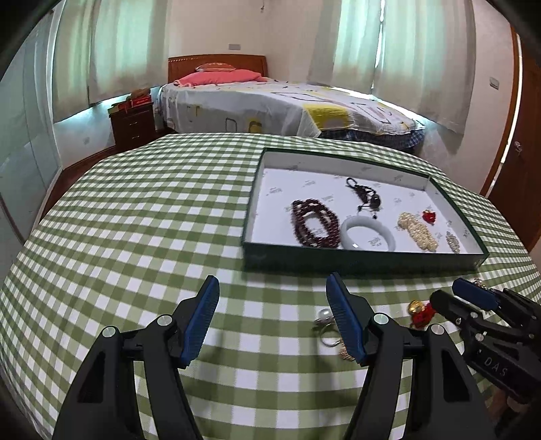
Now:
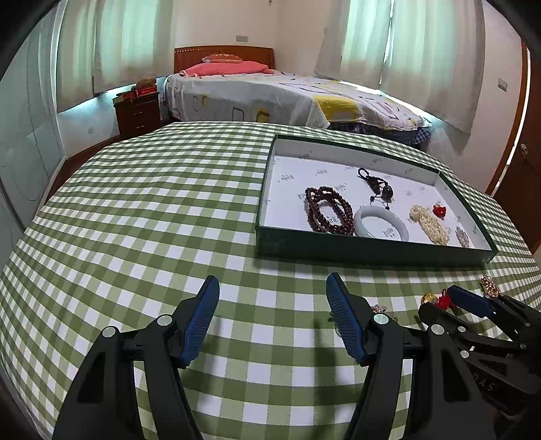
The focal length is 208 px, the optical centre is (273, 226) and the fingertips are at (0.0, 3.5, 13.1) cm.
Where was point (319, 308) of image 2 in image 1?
[304, 318]
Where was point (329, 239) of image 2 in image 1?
[313, 252]
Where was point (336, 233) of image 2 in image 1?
[321, 245]
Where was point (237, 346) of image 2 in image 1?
[226, 353]
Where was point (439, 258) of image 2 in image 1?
[426, 265]
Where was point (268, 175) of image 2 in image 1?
[256, 188]
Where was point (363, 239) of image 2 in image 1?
[348, 251]
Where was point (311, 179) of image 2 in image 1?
[299, 191]
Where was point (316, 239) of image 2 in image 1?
[301, 252]
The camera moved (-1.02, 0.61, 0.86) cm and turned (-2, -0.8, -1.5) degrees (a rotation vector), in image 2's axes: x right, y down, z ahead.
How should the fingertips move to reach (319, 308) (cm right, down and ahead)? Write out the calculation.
In image 1: (304, 318)
Lens distortion: too large to triangulate
Estimated depth ≈ 14.7 cm
Right of the camera ≈ 3.5 cm
Down from the camera ≈ 6.2 cm
From the fingertips = (right, down, depth) - fingertips = (3.5, 6.2, 14.7) - (0.0, 3.5, 13.1) = (3.5, 2.7, 1.6) cm
If I closed now, would that point be between the fingertips? no
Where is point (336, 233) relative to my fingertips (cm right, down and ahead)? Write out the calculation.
In image 1: (321, 245)
Lens distortion: too large to triangulate
Estimated depth ≈ 19.2 cm
Right of the camera ≈ 6.0 cm
Down from the camera ≈ 0.6 cm
From the fingertips = (right, down, depth) - fingertips = (6.0, 0.6, 19.2) - (0.0, 3.5, 13.1) = (6.0, -2.9, 6.1) cm
If I closed now, would that point be between the fingertips? no
